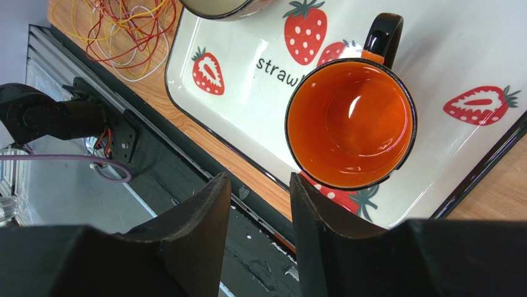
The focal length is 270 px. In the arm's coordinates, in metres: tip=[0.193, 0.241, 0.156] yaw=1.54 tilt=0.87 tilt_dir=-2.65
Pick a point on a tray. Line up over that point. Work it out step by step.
Tray: at (460, 68)
Where the gripper would land: (305, 156)
Offset right in the picture ≈ 0.101 m
Offset up in the picture ≈ 0.068 m
Picture right, in the arm's axes = (cos(yaw), sin(yaw)) = (cos(1.54), sin(1.54)) = (0.031, 1.000)
Picture up, in the arm's axes = (-sin(yaw), cos(yaw)) = (-1.000, 0.031)
Move = offset right × picture right + offset up × picture up = 0.101 × (0.031, 1.000) + 0.068 × (-1.000, 0.031) = (-0.065, 0.103) m
Goal = tip + move = (0.193, 0.241) + (-0.065, 0.103) = (0.128, 0.344) m
Distance to move = √((-0.065)² + 0.103²) = 0.122 m
Lined up before moving (within 0.02 m)? 0.122 ≥ 0.02, so no
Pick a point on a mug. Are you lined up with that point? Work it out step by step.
Mug: at (352, 117)
Where the gripper would land: (305, 156)
Offset right in the picture ≈ 0.019 m
Offset up in the picture ≈ 0.028 m
Picture right, in the arm's axes = (cos(yaw), sin(yaw)) = (cos(1.54), sin(1.54)) = (0.031, 1.000)
Picture up, in the arm's axes = (-sin(yaw), cos(yaw)) = (-1.000, 0.031)
Move = offset right × picture right + offset up × picture up = 0.019 × (0.031, 1.000) + 0.028 × (-1.000, 0.031) = (-0.027, 0.020) m
Goal = tip + move = (0.193, 0.241) + (-0.027, 0.020) = (0.166, 0.261) m
Distance to move = √((-0.027)² + 0.020²) = 0.034 m
Lined up (within 0.02 m)? 0.034 ≥ 0.02, so no
